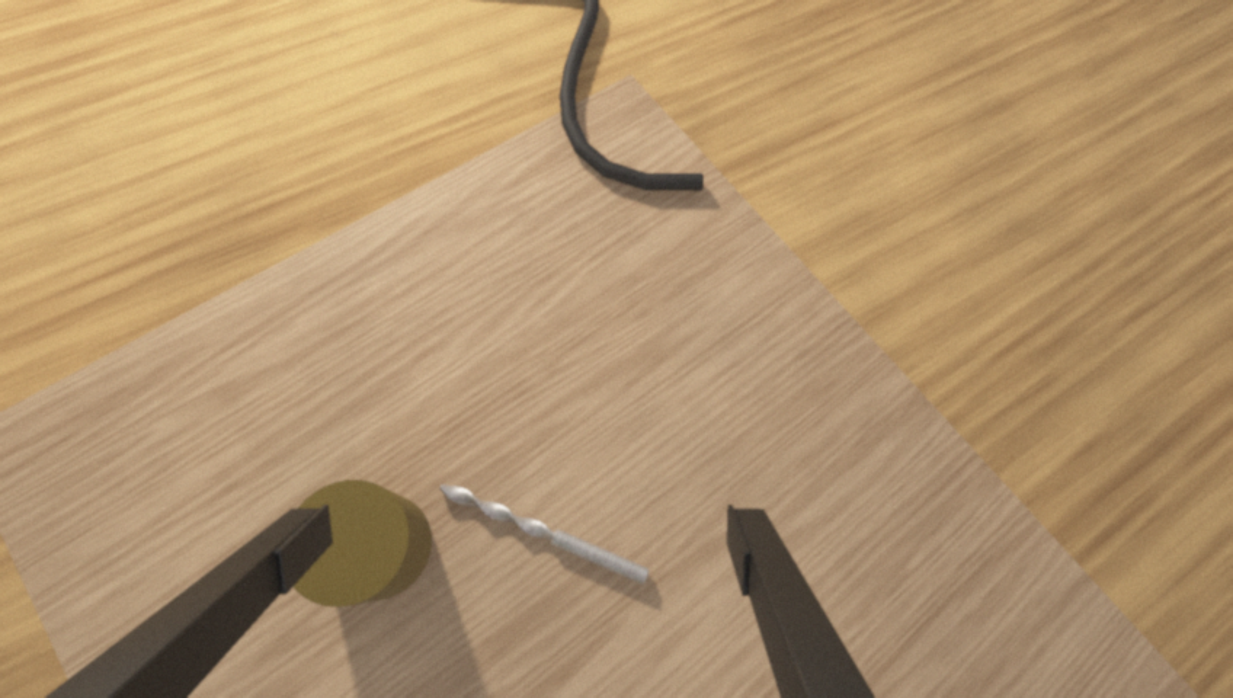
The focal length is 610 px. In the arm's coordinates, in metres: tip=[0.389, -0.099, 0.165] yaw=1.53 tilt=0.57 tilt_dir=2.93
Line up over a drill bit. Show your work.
Drill bit: pixel (556, 537)
Going straight down, the gripper lands at: (541, 545)
Offset right in the picture ≈ 0.004 m
Offset up in the picture ≈ 0.003 m
Picture right, in the arm's axes = (cos(yaw), sin(yaw)) = (cos(1.53), sin(1.53)) = (0.041, 0.999)
Picture up, in the arm's axes = (-sin(yaw), cos(yaw)) = (-0.999, 0.041)
Move = offset right · picture right + offset up · picture up = 0.004 · (0.041, 0.999) + 0.003 · (-0.999, 0.041) = (-0.003, 0.004) m
New position = tip + move = (0.389, -0.099) + (-0.003, 0.004) = (0.386, -0.095) m
Distance to move = √((-0.003)² + 0.004²) = 0.005 m
Lined up already (within 0.02 m)? 0.005 < 0.02, so yes
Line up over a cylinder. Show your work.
Cylinder: pixel (367, 546)
Going straight down, the gripper lands at: (541, 545)
Offset right in the picture ≈ -0.045 m
Offset up in the picture ≈ -0.001 m
Picture right, in the arm's axes = (cos(yaw), sin(yaw)) = (cos(1.53), sin(1.53)) = (0.041, 0.999)
Picture up, in the arm's axes = (-sin(yaw), cos(yaw)) = (-0.999, 0.041)
Move = offset right · picture right + offset up · picture up = -0.045 · (0.041, 0.999) + (-0.001) · (-0.999, 0.041) = (-0.001, -0.045) m
New position = tip + move = (0.389, -0.099) + (-0.001, -0.045) = (0.388, -0.144) m
Distance to move = √((-0.001)² + (-0.045)²) = 0.045 m
Lined up already (within 0.02 m)? 0.045 ≥ 0.02, so no
